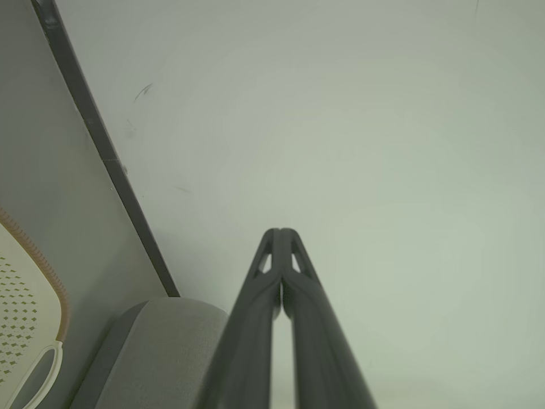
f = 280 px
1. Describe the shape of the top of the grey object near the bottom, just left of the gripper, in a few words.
rounded
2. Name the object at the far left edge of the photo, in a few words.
a cream plastic basket with holes
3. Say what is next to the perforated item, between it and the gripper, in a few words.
a grey rounded object
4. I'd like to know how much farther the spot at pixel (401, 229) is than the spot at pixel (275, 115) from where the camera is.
75mm.
